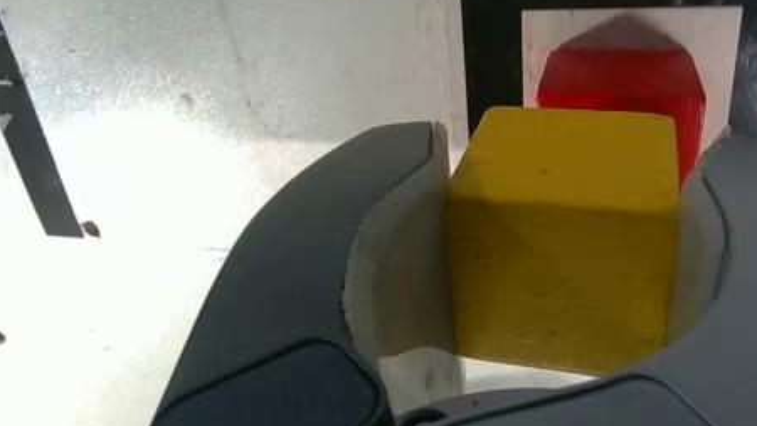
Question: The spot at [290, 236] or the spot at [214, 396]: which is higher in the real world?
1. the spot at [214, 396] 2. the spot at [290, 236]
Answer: 1. the spot at [214, 396]

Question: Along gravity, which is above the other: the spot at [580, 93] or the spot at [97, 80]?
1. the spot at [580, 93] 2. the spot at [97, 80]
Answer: 1. the spot at [580, 93]

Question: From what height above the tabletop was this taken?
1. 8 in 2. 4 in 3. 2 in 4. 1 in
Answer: 1. 8 in

